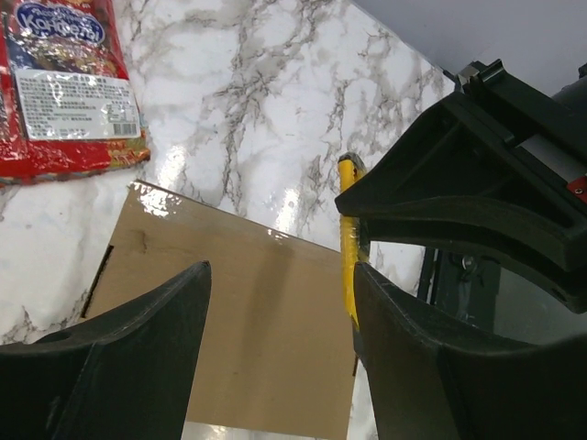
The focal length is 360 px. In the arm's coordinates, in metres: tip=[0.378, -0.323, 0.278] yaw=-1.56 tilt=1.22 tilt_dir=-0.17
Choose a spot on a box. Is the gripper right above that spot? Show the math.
Box: at (276, 361)
Spot straight below the gripper: (183, 310)
Gap right in the image ≈ 0.078 m
Gap up in the image ≈ -0.048 m
Image right, in the arm's axes = (cos(yaw), sin(yaw)) = (cos(-1.56), sin(-1.56)) = (0.011, -1.000)
Image up, in the arm's axes = (-sin(yaw), cos(yaw)) = (1.000, 0.011)
Move = gap right · image right + gap up · image up = 0.078 · (0.011, -1.000) + (-0.048) · (1.000, 0.011) = (-0.047, -0.079) m
Target = tip + move = (0.378, -0.323) + (-0.047, -0.079) = (0.331, -0.402) m
Distance to move = √((-0.047)² + (-0.079)²) = 0.092 m
Lined up (within 0.02 m)? 0.092 ≥ 0.02, so no
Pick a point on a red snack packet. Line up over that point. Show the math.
Red snack packet: at (70, 118)
Spot straight below the gripper: (183, 310)
Gap right in the image ≈ -0.126 m
Gap up in the image ≈ 0.171 m
Image right, in the arm's axes = (cos(yaw), sin(yaw)) = (cos(-1.56), sin(-1.56)) = (0.011, -1.000)
Image up, in the arm's axes = (-sin(yaw), cos(yaw)) = (1.000, 0.011)
Move = gap right · image right + gap up · image up = -0.126 · (0.011, -1.000) + 0.171 · (1.000, 0.011) = (0.170, 0.128) m
Target = tip + move = (0.378, -0.323) + (0.170, 0.128) = (0.548, -0.195) m
Distance to move = √(0.170² + 0.128²) = 0.213 m
Lined up before moving (within 0.02 m)? 0.213 ≥ 0.02, so no
